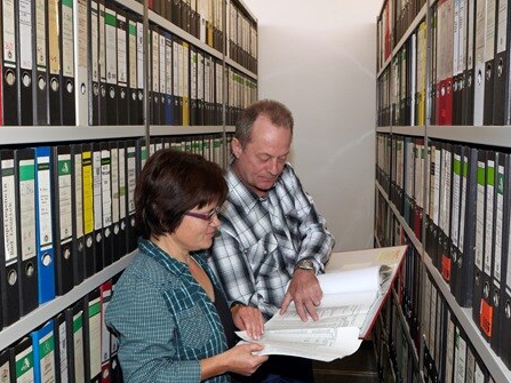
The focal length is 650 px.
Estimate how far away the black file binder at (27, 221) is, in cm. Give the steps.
Opposite edges: (25, 148), (29, 312)
Actual span ~ 32.3 cm
Span in pixels = sqrt((29 - 25)**2 + (312 - 148)**2) = 164 px
Depth = focal length * actual span / span in pixels = 650 * 32.3 / 164 = 128.0 cm
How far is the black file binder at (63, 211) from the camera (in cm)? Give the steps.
Opposite edges: (61, 145), (63, 292)
Actual span ~ 32.6 cm
Span in pixels = sqrt((63 - 61)**2 + (292 - 145)**2) = 147 px
Depth = focal length * actual span / span in pixels = 650 * 32.6 / 147 = 144.1 cm
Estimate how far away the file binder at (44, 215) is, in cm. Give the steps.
Opposite edges: (43, 147), (47, 301)
Actual span ~ 32.3 cm
Span in pixels = sqrt((47 - 43)**2 + (301 - 147)**2) = 154 px
Depth = focal length * actual span / span in pixels = 650 * 32.3 / 154 = 136.3 cm
